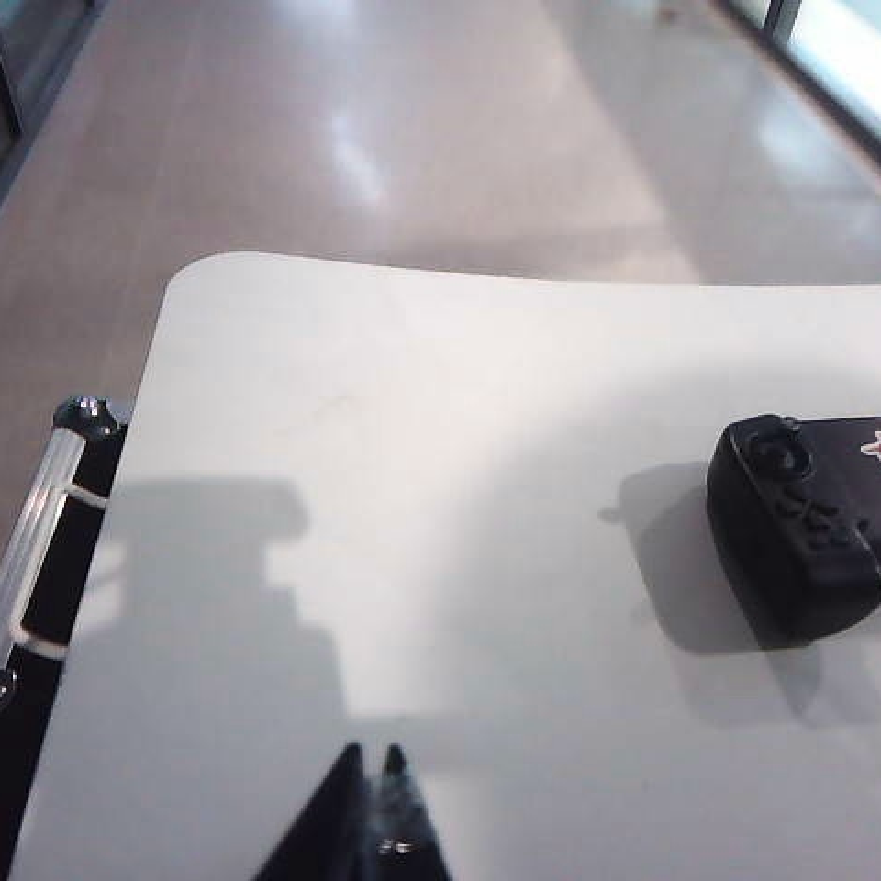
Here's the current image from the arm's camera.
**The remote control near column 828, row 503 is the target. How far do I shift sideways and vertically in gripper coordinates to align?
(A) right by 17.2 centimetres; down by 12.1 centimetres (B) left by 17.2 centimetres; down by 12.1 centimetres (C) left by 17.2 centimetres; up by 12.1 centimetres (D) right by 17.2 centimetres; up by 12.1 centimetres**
(A) right by 17.2 centimetres; down by 12.1 centimetres

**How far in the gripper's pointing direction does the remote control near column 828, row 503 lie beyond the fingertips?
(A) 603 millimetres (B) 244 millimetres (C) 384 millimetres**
(B) 244 millimetres

